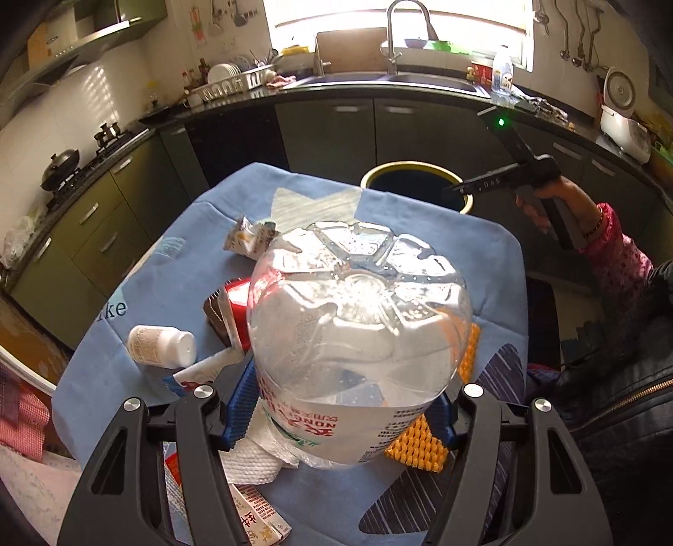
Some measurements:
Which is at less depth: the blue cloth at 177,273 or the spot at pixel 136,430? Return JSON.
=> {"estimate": "spot at pixel 136,430"}
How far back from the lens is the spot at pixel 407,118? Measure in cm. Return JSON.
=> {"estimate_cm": 74.4}
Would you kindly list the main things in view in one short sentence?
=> In view are a table with a blue cloth, a clear bottle, a small white bottle, crumpled wrappers, an orange textured item, a bin, a sink, a stove with a pot, cabinets and a person's arm holding a black device.
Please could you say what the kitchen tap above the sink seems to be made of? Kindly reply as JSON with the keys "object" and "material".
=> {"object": "kitchen tap", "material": "metal"}
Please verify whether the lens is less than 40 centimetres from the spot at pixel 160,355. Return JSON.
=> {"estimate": true}
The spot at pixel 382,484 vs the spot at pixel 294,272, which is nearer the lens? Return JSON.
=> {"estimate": "spot at pixel 294,272"}
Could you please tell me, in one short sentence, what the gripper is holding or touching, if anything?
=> The gripper is holding a large, clear, upside-down bottle with a label.
